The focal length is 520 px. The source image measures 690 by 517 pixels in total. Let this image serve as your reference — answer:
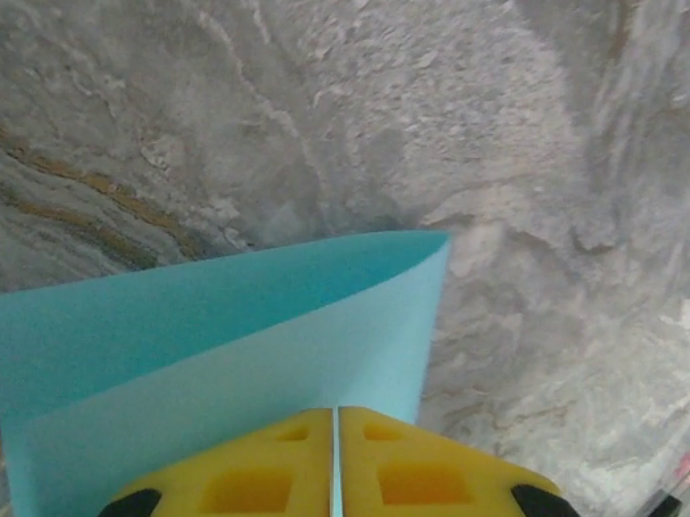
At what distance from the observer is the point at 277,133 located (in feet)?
0.320

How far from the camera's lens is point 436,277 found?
0.460 feet

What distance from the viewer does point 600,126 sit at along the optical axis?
6.88 inches

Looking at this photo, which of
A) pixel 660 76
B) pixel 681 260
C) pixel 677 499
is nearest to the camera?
pixel 660 76

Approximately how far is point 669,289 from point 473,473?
261 mm

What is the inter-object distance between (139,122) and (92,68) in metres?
0.010

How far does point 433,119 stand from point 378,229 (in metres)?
0.029

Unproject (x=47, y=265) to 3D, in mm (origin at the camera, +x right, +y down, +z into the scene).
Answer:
(-47, 1, 79)

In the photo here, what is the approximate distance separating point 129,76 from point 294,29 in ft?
0.103

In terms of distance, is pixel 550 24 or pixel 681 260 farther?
pixel 681 260

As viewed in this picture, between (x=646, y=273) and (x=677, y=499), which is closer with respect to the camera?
(x=646, y=273)

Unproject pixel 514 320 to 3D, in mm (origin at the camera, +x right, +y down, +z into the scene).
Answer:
(58, 21, 182)

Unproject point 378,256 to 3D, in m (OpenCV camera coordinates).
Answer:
(0.008, -0.001, 0.122)

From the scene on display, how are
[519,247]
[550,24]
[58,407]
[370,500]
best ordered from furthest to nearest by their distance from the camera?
[519,247] > [550,24] > [58,407] > [370,500]

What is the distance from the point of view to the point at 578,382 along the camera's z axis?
0.239 m

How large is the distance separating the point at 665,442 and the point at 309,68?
415 millimetres

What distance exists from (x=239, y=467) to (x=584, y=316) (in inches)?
7.33

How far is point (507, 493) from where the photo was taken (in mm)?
63

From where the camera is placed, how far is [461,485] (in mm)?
68

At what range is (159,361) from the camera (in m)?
0.091

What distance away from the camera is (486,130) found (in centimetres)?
13.7

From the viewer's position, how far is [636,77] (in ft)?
0.589

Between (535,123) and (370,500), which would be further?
(535,123)
